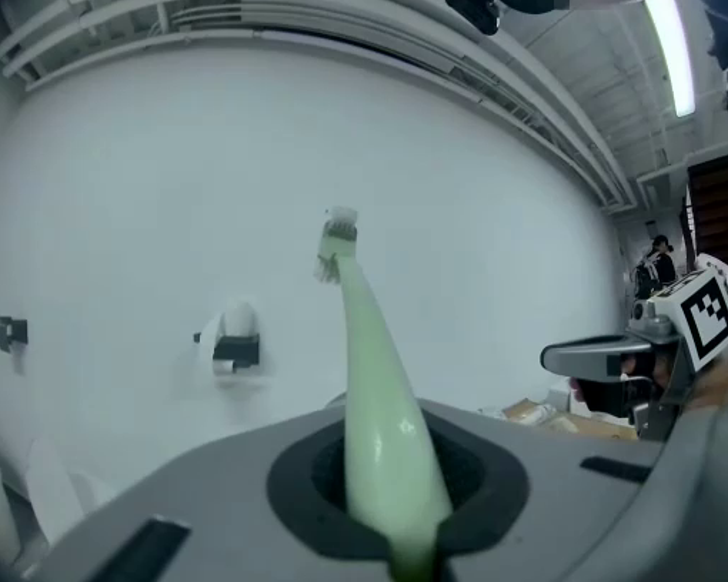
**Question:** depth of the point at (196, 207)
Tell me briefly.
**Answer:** 0.589 meters.

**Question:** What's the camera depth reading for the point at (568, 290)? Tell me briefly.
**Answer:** It's roughly 1.177 meters from the lens.

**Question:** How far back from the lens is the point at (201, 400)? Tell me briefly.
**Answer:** Somewhere near 0.537 meters.

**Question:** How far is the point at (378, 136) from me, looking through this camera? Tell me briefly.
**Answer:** 0.809 meters or so.

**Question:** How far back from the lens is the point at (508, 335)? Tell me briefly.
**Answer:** Maybe 0.907 meters.

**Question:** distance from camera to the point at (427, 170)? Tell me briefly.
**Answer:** 0.863 meters or so.

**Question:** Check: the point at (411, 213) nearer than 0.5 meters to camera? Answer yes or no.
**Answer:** No

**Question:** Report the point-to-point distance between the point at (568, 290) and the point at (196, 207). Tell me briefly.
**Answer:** Roughly 2.143 meters in a straight line.

